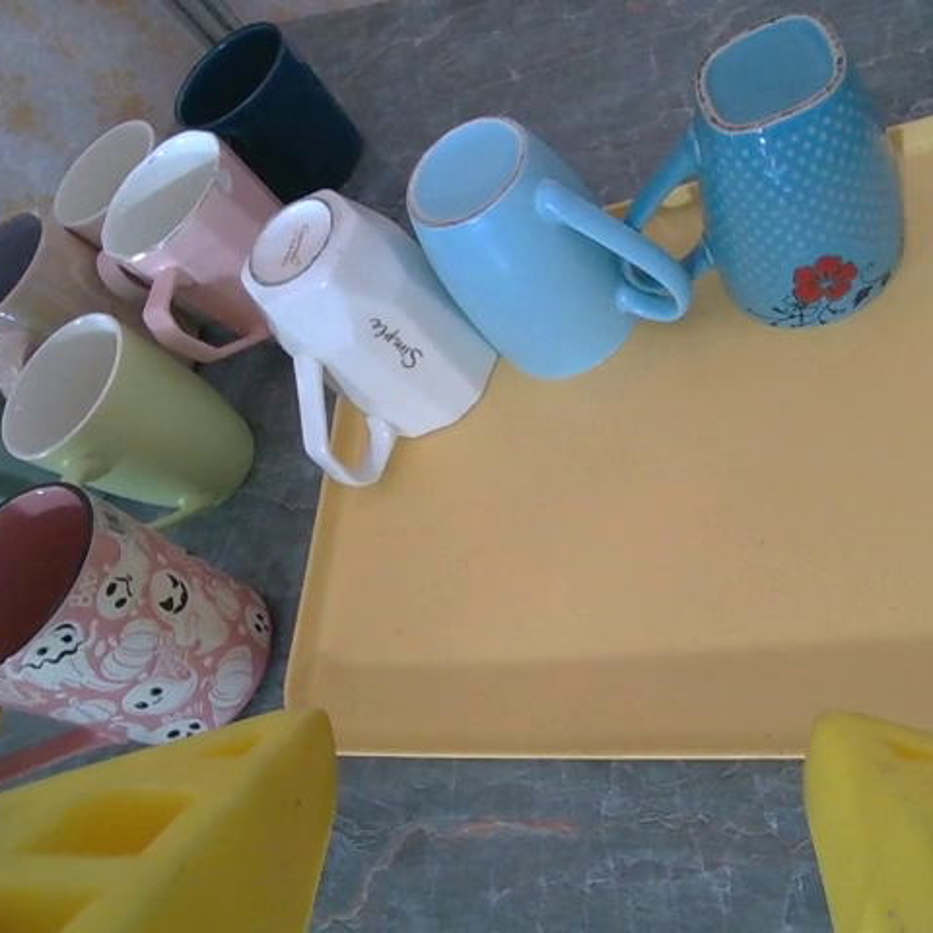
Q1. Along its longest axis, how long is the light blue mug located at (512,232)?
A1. 0.12 meters.

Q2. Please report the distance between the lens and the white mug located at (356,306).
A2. 0.32 meters.

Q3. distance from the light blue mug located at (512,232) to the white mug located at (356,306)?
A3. 0.07 meters.

